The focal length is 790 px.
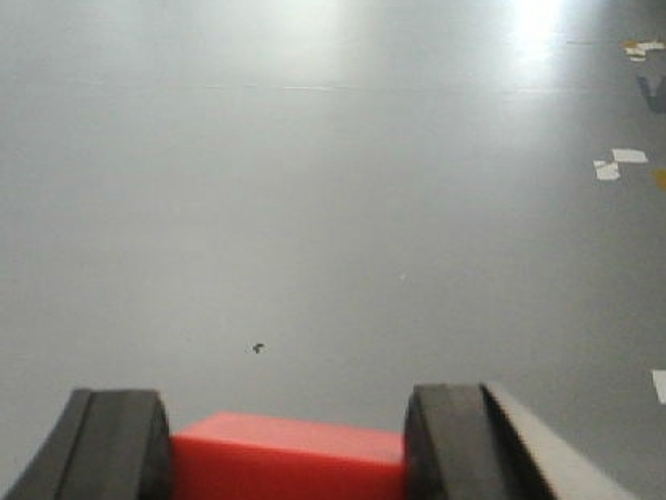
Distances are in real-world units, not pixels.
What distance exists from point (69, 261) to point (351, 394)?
663 millimetres

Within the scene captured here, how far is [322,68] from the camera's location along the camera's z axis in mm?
2170

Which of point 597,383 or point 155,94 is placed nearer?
point 597,383

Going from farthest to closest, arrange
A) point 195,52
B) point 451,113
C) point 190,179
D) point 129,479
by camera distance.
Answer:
1. point 195,52
2. point 451,113
3. point 190,179
4. point 129,479

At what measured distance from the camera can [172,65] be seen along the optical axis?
221.2 cm

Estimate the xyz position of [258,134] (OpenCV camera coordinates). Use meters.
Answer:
(-0.183, -0.286, 1.941)

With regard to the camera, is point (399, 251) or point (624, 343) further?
point (399, 251)

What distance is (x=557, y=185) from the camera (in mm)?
1759

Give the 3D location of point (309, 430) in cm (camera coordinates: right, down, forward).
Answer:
(-0.4, 2.7, 12.2)

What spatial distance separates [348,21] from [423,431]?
237.8cm

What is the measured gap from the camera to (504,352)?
1418 mm

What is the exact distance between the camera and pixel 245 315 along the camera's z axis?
1493 mm

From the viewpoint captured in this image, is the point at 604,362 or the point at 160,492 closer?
the point at 160,492

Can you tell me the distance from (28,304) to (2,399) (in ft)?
0.744

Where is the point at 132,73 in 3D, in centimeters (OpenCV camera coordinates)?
(-55.9, -49.6, 218.8)

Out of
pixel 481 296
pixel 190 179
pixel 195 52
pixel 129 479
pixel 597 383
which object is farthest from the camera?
pixel 195 52

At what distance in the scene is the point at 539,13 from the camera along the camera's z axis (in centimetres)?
236.6

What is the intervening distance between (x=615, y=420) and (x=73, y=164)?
1.288 m

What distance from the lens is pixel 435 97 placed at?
80.30 inches

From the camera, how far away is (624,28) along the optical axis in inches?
89.31

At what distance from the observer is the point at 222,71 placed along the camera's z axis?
7.153 feet

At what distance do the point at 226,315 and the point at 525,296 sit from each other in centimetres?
55.9

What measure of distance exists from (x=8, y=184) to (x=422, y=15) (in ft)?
4.234
